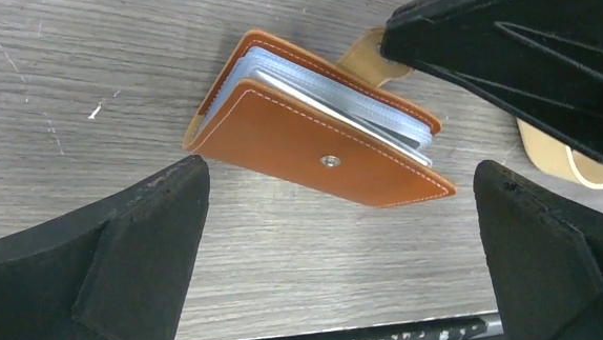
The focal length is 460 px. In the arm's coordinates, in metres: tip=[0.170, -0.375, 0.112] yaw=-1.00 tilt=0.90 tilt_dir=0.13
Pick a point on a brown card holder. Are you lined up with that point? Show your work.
Brown card holder: pixel (268, 134)
Spot straight below the gripper: (296, 155)
Gap right in the picture ≈ -0.012 m
Gap up in the picture ≈ 0.010 m
Picture right, in the arm's axes = (cos(yaw), sin(yaw)) = (cos(-1.00), sin(-1.00)) = (0.540, -0.841)
Picture up, in the arm's axes = (-sin(yaw), cos(yaw)) = (0.841, 0.540)
Move = gap right * picture right + gap up * picture up = -0.012 * (0.540, -0.841) + 0.010 * (0.841, 0.540) = (0.002, 0.015) m
Target = tip + move = (0.170, -0.375) + (0.002, 0.015) = (0.172, -0.360) m
Distance to move = sqrt(0.002^2 + 0.015^2) = 0.015 m
Lined up (within 0.02 m)? 0.015 < 0.02, so yes
